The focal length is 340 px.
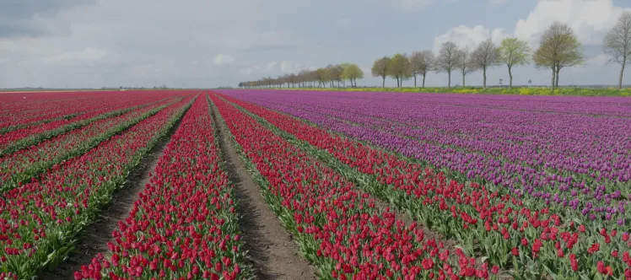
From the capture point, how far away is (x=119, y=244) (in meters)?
4.70

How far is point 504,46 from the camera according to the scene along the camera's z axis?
7131 cm

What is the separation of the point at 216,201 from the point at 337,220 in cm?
231

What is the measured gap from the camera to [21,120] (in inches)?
918

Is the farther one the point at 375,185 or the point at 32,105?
the point at 32,105

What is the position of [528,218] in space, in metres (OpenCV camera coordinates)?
(2.96, 1.08, 4.65)

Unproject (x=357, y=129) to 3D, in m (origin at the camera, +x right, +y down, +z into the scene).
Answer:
(1.98, -0.50, 15.88)

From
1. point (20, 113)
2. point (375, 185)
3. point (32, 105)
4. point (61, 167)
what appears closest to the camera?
point (375, 185)

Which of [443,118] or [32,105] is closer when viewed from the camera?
[443,118]

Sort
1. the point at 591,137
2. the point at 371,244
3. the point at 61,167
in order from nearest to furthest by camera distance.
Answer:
the point at 371,244 < the point at 61,167 < the point at 591,137

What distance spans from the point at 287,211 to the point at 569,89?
5783cm

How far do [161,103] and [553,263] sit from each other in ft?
143

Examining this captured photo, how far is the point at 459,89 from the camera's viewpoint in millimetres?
67375

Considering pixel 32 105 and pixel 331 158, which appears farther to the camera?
pixel 32 105

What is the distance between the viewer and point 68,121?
2153 cm

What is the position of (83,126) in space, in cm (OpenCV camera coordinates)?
(-1364, -77, 1966)

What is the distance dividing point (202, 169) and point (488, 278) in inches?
285

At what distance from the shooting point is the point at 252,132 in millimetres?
14867

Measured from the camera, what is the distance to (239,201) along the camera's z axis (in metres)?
7.60

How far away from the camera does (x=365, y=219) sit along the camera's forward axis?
17.4ft

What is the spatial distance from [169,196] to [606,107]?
30.9 meters

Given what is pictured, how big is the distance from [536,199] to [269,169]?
18.8ft

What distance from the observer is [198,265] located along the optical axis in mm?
4129
